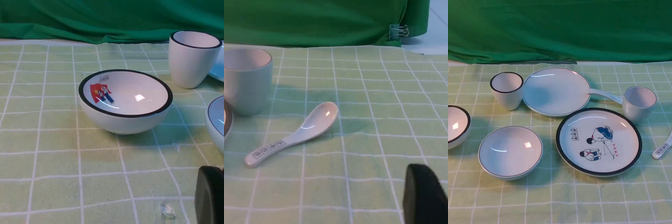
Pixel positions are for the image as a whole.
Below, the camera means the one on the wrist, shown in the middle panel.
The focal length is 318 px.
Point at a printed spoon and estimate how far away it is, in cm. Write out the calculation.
Position in the image: (296, 134)
Endpoints: (253, 167), (337, 107)
Size in the image = √((337 − 253)² + (167 − 107)²) = 103 px
Real size ≈ 13.1 cm
Distance from the camera = focal length × real size ÷ size in the image = 318 × 13.1 ÷ 103 = 40.4 cm
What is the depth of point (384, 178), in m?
0.350
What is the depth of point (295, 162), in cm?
36.2
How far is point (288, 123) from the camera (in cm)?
42.7
